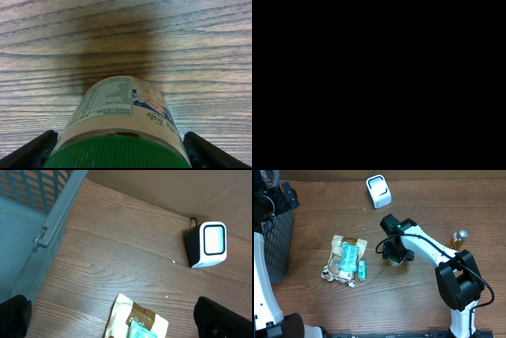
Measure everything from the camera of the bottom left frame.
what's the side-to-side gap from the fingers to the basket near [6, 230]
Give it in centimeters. Maybe 25.7 centimeters to the left.
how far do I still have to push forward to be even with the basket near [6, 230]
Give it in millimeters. The basket near [6, 230] is 318 millimeters ahead.
